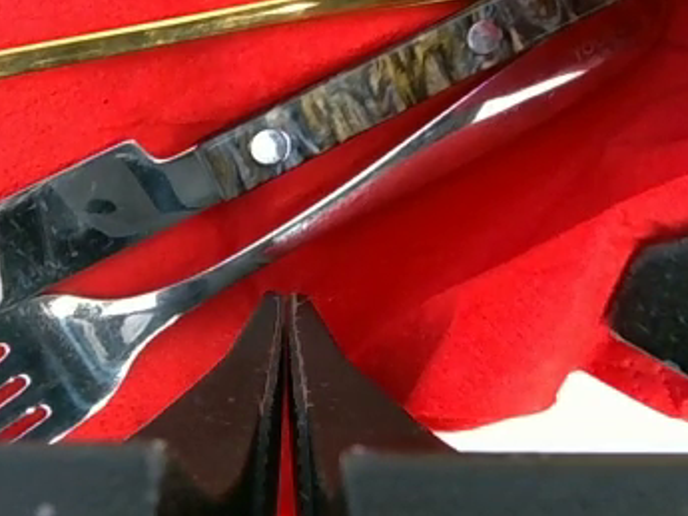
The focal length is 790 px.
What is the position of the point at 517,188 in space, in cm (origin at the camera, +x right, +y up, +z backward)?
(3.5, 1.4, -16.0)

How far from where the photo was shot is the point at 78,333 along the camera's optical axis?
0.457 feet

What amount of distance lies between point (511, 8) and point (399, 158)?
35 millimetres

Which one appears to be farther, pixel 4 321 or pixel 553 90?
pixel 553 90

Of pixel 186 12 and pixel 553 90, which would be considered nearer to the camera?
pixel 186 12

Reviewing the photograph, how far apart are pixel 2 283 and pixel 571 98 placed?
11.6cm

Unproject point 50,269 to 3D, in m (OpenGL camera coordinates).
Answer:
(-0.052, -0.002, -0.135)

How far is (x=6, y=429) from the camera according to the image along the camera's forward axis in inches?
5.47

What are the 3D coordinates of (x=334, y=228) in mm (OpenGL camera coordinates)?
(-2, 6, -153)

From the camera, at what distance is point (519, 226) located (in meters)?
0.16

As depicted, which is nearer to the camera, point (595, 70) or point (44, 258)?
point (44, 258)

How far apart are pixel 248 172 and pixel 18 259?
4.3cm

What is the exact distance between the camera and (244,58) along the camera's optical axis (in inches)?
5.56

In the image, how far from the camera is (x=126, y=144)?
0.14 m

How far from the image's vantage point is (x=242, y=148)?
0.14 meters

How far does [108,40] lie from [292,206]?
4.5 cm

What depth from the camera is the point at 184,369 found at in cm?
15.1

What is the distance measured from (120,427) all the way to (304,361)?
0.189 feet

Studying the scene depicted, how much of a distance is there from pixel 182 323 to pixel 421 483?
0.12 m

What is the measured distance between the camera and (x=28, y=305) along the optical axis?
0.14m

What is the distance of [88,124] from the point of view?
0.14 metres
